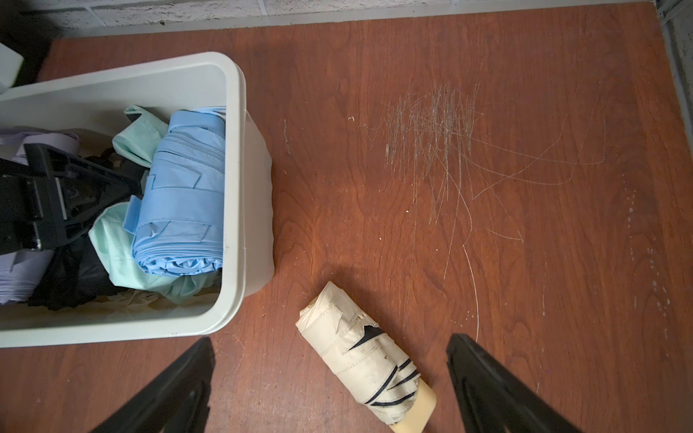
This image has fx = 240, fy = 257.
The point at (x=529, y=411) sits 60 mm from the camera.
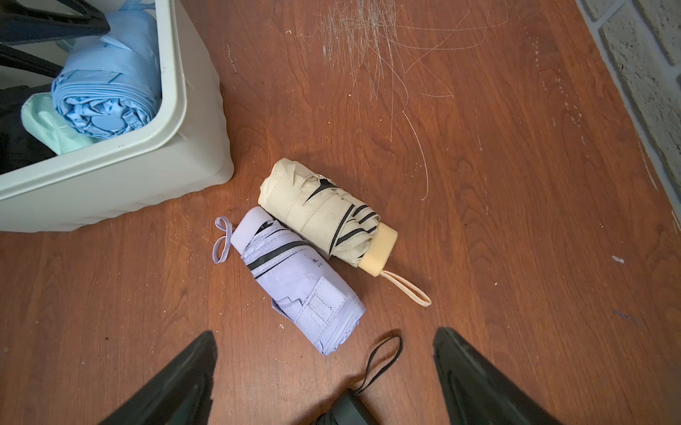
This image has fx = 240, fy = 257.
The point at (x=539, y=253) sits 262 mm from the camera.
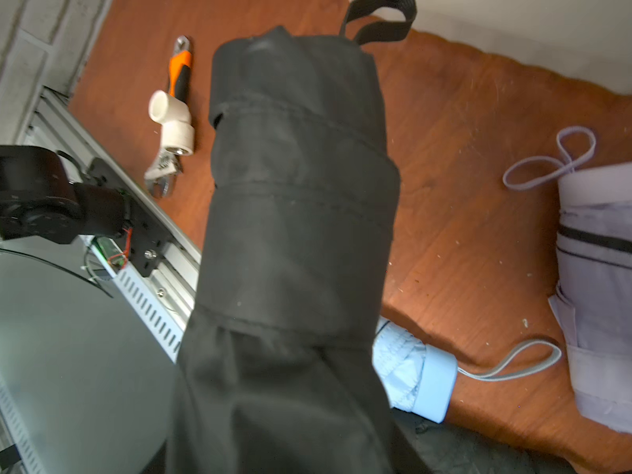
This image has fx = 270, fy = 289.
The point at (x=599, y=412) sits 197 mm from the camera.
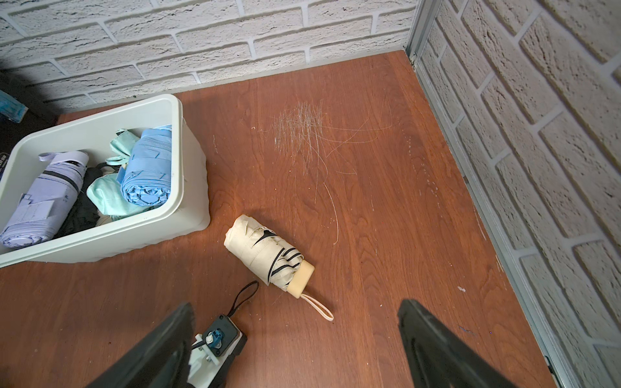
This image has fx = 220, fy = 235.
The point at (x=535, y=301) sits 348 mm from the camera.
